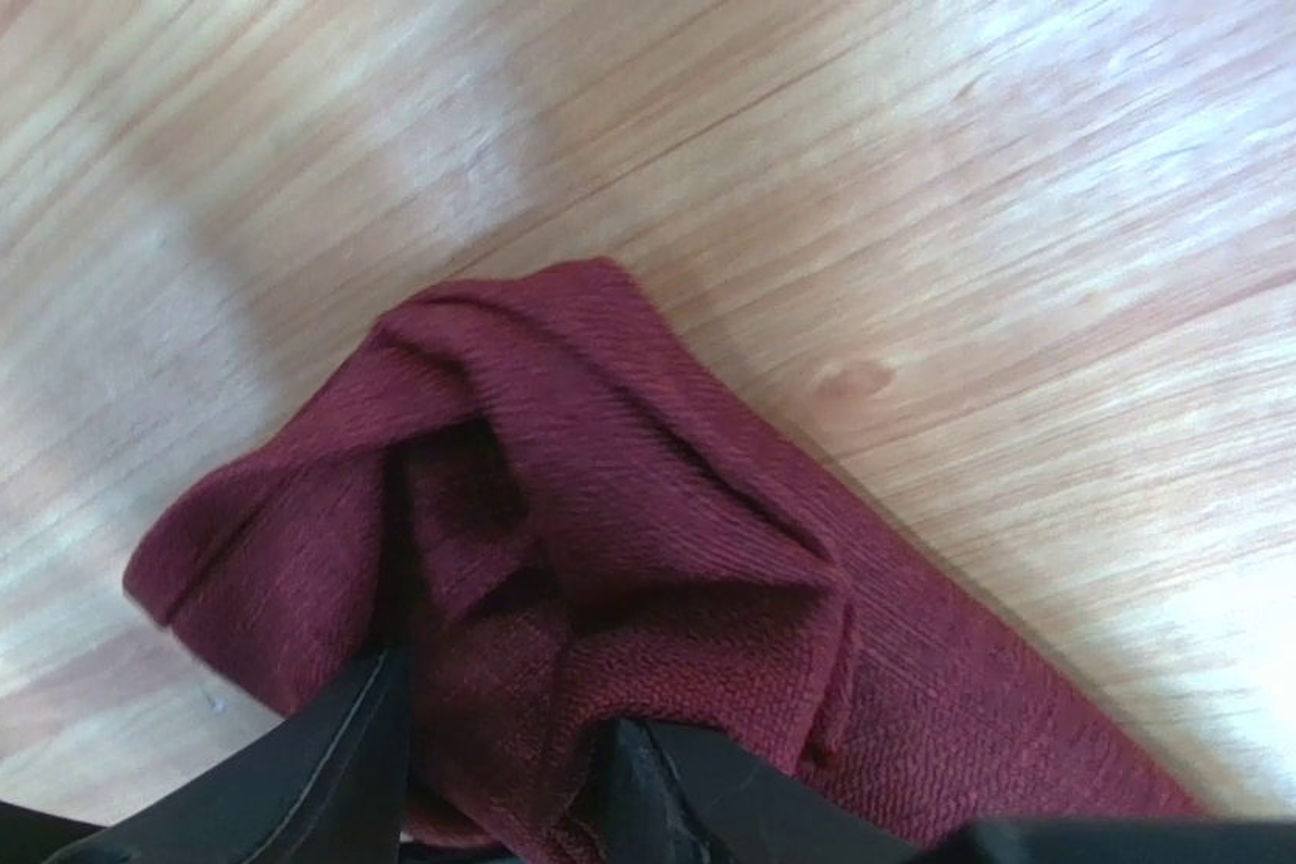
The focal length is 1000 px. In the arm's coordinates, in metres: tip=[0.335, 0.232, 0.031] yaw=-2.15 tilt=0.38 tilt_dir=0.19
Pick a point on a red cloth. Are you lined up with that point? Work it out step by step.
Red cloth: pixel (523, 506)
Spot straight below the gripper: (497, 670)
Offset right in the picture ≈ 0.004 m
Offset up in the picture ≈ 0.027 m
Picture right, in the arm's axes = (cos(yaw), sin(yaw)) = (cos(-2.15), sin(-2.15)) = (-0.547, -0.837)
Picture up, in the arm's axes = (-sin(yaw), cos(yaw)) = (0.837, -0.547)
Move = offset right · picture right + offset up · picture up = 0.004 · (-0.547, -0.837) + 0.027 · (0.837, -0.547) = (0.020, -0.018) m
Goal = tip + move = (0.335, 0.232) + (0.020, -0.018) = (0.355, 0.214) m
Distance to move = √(0.020² + (-0.018)²) = 0.027 m
Lined up (within 0.02 m)? 0.027 ≥ 0.02, so no
